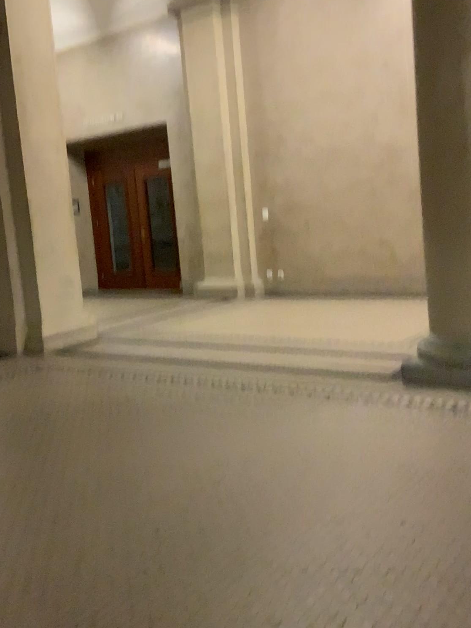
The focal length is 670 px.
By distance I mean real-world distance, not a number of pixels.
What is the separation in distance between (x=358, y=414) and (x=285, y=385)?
802mm

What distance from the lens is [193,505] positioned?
2713 mm

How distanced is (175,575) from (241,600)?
0.27 m

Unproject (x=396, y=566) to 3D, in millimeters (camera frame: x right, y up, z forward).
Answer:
(501, -786, 2179)

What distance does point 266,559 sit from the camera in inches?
89.6

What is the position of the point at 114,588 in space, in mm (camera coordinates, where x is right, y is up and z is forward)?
(-379, -857, 2152)

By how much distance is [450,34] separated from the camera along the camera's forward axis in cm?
400

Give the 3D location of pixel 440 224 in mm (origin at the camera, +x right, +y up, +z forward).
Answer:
(1266, 555, 4198)

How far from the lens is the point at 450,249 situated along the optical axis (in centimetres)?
420

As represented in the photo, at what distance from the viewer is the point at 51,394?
463 cm

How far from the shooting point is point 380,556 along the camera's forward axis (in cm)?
224

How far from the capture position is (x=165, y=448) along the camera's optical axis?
11.2 feet

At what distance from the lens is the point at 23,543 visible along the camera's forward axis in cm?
249

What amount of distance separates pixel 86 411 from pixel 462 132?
2.85 meters

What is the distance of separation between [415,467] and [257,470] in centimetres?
68

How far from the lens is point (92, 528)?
2586 mm
